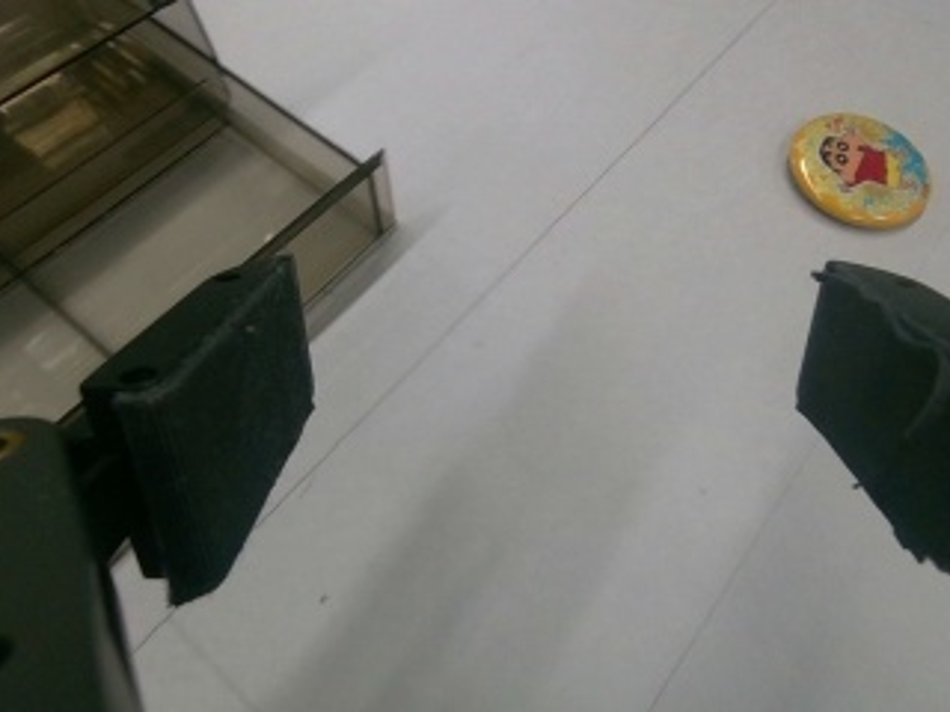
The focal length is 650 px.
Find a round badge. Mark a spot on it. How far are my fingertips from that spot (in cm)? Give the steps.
Where the fingertips would meet: at (542, 328), depth ≈ 10.8 cm
Round badge: at (856, 164), depth ≈ 19.5 cm
Ahead = object depth − fingertip depth = 19.5 − 10.8 = 8.7 cm
Right of the fingertips ≈ 10.0 cm
Down from the fingertips ≈ -5.4 cm
Distance = √(ahead² + right² + down²) = √(8.7² + 10.0² + (-5.4)²) = 14.3 cm
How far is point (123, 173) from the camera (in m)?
0.19
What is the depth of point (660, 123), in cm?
20.8
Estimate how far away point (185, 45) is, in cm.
20.1
